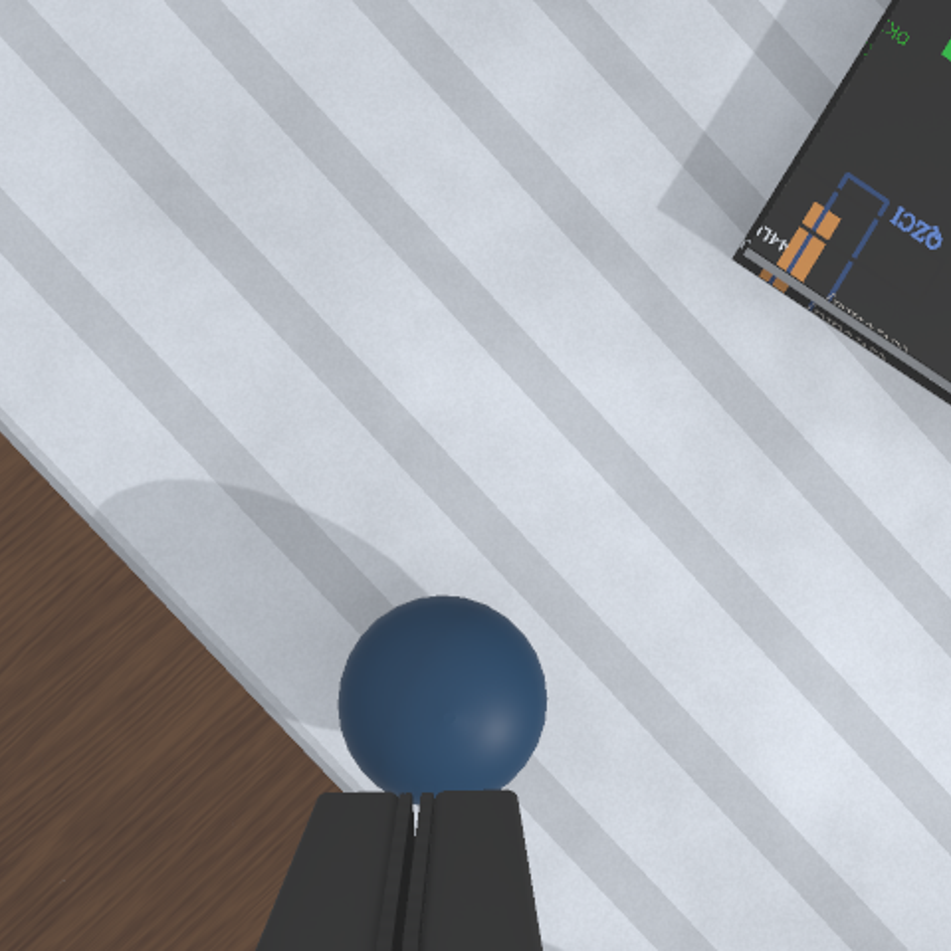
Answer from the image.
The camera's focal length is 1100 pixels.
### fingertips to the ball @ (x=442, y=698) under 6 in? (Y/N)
Y

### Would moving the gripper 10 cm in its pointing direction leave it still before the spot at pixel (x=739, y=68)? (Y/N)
Y

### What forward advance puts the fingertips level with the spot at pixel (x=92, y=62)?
Roughly 16.0 cm ahead of the tips.

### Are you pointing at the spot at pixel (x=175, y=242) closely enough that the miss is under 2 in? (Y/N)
N

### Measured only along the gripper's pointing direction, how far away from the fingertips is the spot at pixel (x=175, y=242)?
About 14.7 cm.

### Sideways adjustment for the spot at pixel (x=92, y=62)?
I'd say 7.8 cm to the left.

